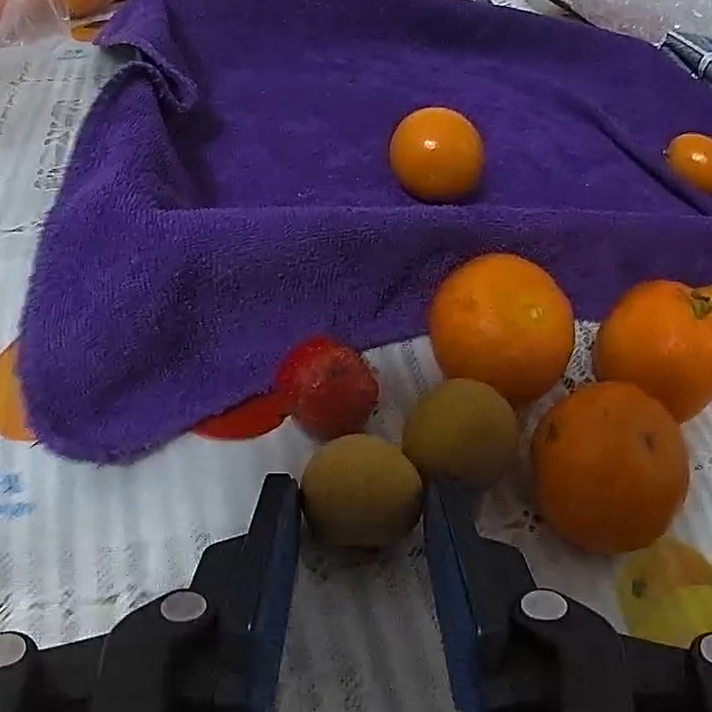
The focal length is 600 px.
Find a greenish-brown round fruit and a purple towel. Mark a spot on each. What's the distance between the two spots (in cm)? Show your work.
Greenish-brown round fruit: at (361, 489), depth: about 11.8 cm
Purple towel: at (274, 212), depth: about 13.8 cm
Gap across the image: about 6.3 cm
Depth gap = 13.8 - 11.8 = 2.0 cm
Straight-line distance = sqrt(gap across the image^2 + depth gap^2) = sqrt(6.3^2 + 2.0^2) = 6.6 cm
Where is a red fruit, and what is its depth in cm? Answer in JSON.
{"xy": [337, 387], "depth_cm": 13.5}
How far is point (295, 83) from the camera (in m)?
0.258
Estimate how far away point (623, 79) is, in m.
0.328
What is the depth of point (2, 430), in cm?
12.9
